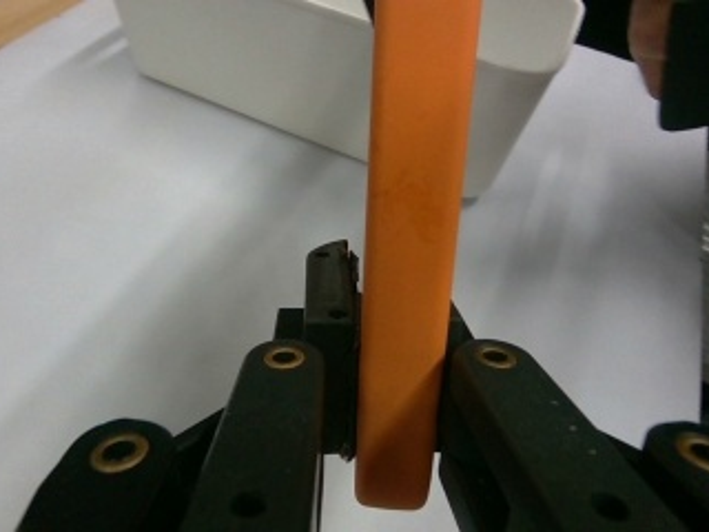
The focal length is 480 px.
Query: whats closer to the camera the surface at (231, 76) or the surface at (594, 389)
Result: the surface at (594, 389)
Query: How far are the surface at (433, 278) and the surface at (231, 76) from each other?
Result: 27.1cm
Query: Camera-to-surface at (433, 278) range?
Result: 7.6cm
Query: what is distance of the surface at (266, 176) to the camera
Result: 29.7cm
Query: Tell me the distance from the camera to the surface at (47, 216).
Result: 25.9cm
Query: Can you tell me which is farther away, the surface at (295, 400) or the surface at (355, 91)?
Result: the surface at (355, 91)
